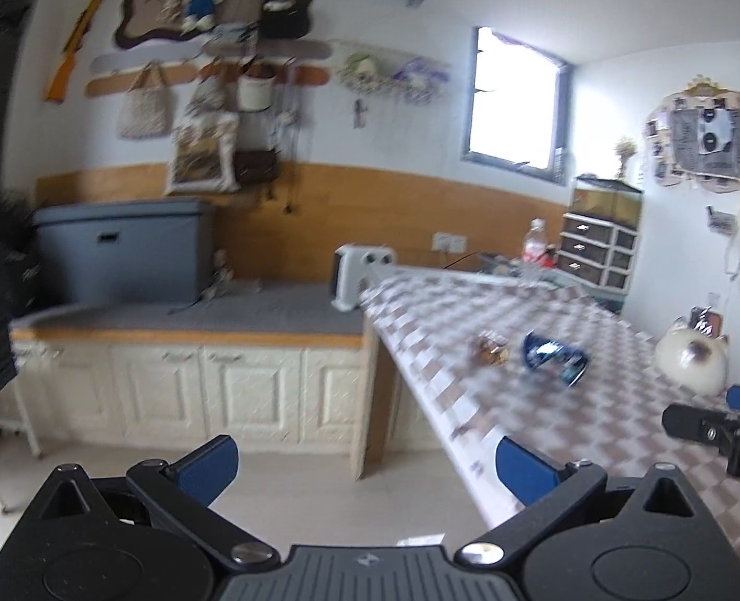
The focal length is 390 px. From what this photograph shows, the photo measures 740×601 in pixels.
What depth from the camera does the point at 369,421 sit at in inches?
49.57

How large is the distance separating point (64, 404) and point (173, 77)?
1.459 m

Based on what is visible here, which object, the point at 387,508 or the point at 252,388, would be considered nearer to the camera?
the point at 387,508

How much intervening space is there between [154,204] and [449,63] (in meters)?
1.465

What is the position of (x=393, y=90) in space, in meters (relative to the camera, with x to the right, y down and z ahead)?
(0.108, -0.973, 1.613)

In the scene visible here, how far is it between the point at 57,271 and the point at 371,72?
152.3 cm

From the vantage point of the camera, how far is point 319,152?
1637 millimetres

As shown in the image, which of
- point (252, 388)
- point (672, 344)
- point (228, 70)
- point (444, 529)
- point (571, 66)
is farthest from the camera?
point (571, 66)

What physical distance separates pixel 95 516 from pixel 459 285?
3.251 ft

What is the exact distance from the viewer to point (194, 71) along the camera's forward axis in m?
1.410

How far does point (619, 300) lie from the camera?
4.929ft

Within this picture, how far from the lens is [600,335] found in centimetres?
77.4

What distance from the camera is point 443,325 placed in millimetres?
700

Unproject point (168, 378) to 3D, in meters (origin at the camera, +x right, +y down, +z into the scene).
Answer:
(-0.694, 0.253, 1.197)

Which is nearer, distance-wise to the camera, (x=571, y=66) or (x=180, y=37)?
(x=180, y=37)

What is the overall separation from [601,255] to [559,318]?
2.643 feet

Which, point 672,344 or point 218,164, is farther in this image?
point 218,164

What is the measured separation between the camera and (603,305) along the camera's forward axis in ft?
4.880

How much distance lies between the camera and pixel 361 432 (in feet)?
4.060

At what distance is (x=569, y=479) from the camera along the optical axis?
0.080 metres

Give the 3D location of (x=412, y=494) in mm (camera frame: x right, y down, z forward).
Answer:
(151, 668, 1225)

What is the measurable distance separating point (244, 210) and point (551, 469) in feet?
5.604

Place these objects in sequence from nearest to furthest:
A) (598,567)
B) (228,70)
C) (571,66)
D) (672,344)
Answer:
(598,567)
(672,344)
(228,70)
(571,66)
